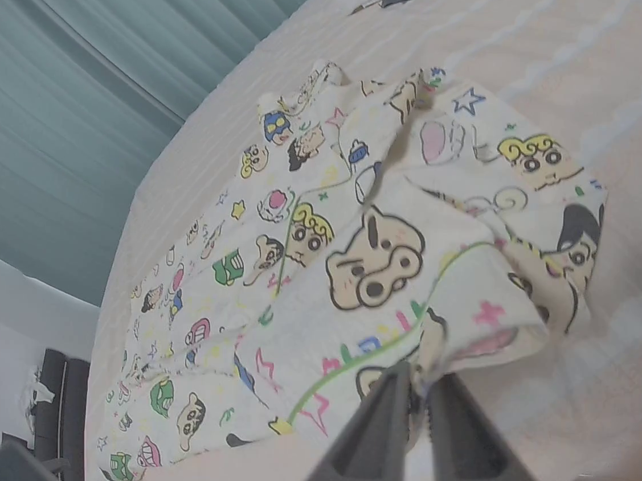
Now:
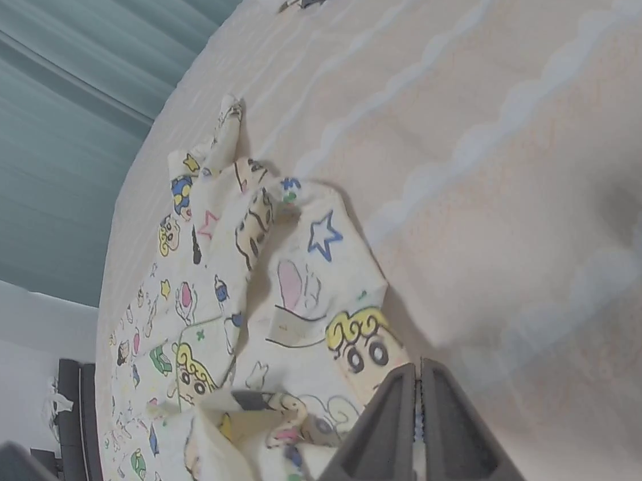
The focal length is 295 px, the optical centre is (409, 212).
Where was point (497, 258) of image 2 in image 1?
[596, 90]
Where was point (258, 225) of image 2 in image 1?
[414, 92]
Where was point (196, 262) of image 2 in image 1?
[294, 169]
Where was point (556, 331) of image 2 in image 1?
[641, 112]
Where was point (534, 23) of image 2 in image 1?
[588, 2]
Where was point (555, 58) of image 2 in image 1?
[604, 16]
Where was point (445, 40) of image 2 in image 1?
[530, 12]
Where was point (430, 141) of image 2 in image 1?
[536, 53]
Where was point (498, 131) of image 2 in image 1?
[579, 45]
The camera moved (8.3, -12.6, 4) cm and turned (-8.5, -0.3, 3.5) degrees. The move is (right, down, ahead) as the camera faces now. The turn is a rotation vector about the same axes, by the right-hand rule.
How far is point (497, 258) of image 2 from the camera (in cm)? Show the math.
Same point in image 1: (596, 90)
Lens distortion: too large to triangulate
Depth by eye ≈ 10.8 cm
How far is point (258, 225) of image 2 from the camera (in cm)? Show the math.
Same point in image 1: (414, 92)
Lens distortion: too large to triangulate
Depth by eye ≈ 15.4 cm
